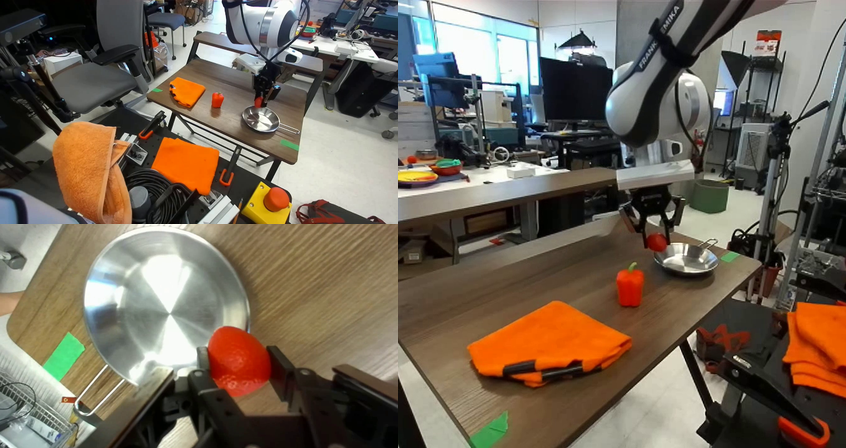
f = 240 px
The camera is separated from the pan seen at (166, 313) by 212 mm.
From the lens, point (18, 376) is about 1179 mm away.
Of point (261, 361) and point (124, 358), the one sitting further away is point (124, 358).
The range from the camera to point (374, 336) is 187 mm.
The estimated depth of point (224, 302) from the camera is 194 mm.
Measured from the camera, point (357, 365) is 197 mm away.
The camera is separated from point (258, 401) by 225 mm.
